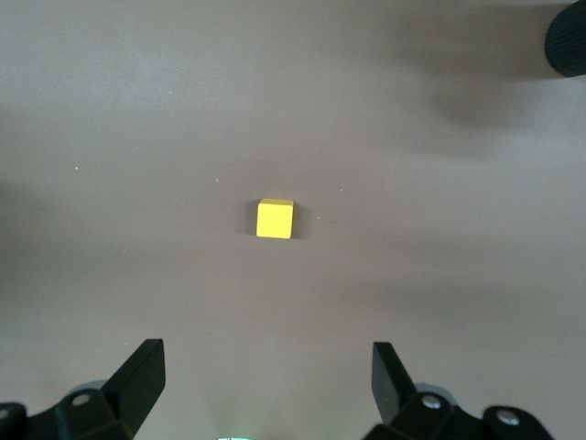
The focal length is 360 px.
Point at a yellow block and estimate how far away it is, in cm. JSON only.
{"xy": [276, 218], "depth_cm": 51.1}
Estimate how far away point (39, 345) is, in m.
0.623
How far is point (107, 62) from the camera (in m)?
0.515
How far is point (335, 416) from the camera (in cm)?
64.2
